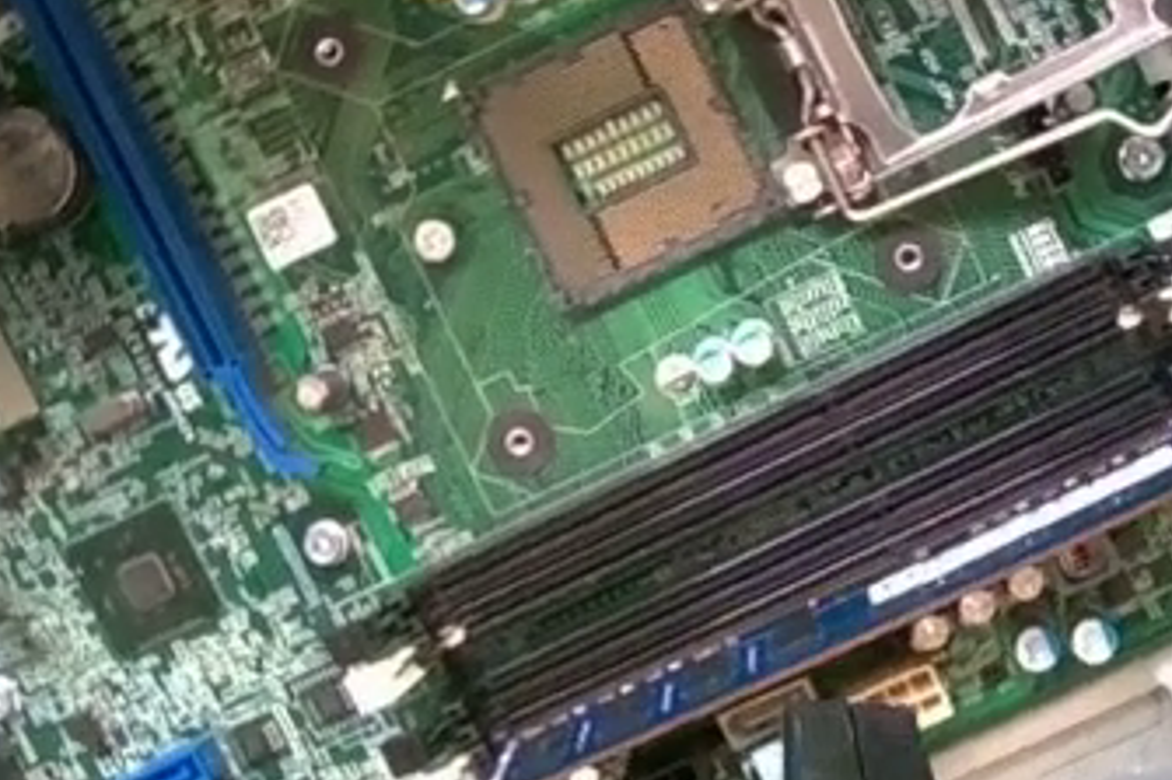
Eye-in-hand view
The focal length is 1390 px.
please estimate depth for the open processor socket at (631, 148)
(Unit: centimeters) Answer in JSON.
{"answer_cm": 23.7}
width of the open processor socket at (631, 148) (centimeters)? Answer in JSON.
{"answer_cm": 4.0}
Camera-to-bluish strip at (858, 599) range (centimeters)? Answer in JSON.
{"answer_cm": 22.1}
what's the real distance the bluish strip at (858, 599) to the open processor socket at (631, 148)
(Unit: centimeters) Answer in JSON.
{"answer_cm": 8.5}
